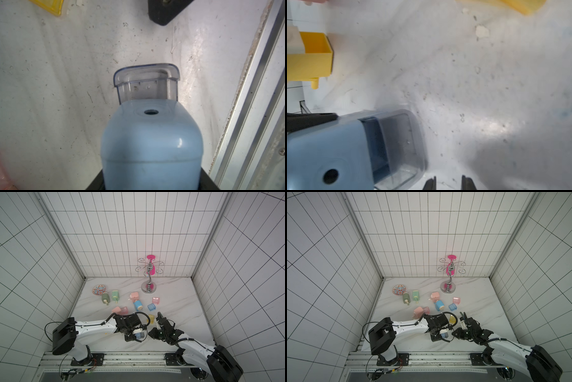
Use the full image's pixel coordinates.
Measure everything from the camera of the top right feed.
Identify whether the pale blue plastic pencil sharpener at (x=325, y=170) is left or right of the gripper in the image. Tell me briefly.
Going by the photo, left.
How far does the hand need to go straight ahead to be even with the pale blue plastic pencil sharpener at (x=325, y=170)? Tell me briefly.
Close to 0.013 meters.
